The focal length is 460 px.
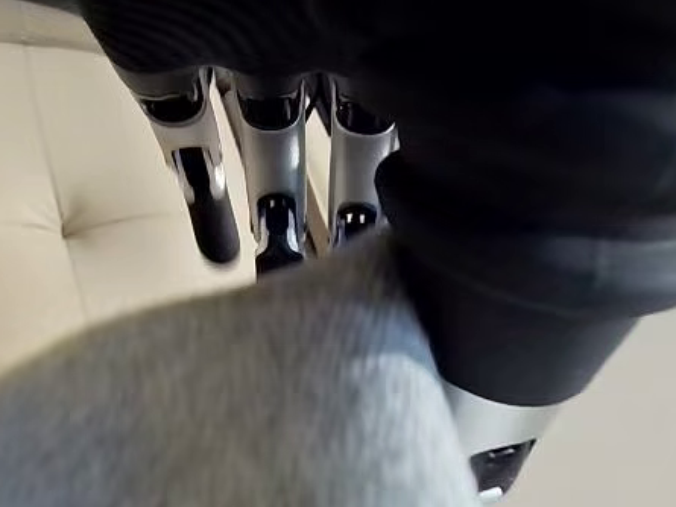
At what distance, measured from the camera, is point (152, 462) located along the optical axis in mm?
69

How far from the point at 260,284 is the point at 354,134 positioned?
0.07 metres

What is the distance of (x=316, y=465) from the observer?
6.7 cm

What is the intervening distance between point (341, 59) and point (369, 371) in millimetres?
49

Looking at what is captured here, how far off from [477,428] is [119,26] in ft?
0.33

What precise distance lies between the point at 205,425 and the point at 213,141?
101mm

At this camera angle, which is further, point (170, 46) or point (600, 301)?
point (170, 46)

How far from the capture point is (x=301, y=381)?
2.96 inches

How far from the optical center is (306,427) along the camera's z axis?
2.79 inches

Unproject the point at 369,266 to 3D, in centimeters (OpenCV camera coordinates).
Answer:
(0.6, 0.2, 8.5)

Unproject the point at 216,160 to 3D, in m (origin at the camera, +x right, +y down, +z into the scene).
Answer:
(-0.039, -0.030, 0.156)

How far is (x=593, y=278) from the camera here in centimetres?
5.9

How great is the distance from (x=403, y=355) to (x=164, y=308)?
0.142 feet

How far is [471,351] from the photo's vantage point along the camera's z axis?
0.08m

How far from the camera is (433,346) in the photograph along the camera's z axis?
79 mm

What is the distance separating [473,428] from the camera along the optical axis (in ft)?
0.29

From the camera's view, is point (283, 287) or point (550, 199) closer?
point (550, 199)

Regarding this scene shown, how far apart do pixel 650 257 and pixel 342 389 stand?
49 millimetres

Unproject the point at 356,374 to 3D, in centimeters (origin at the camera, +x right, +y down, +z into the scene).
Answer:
(0.3, 2.0, 7.4)

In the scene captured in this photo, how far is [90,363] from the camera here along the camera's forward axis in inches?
3.07
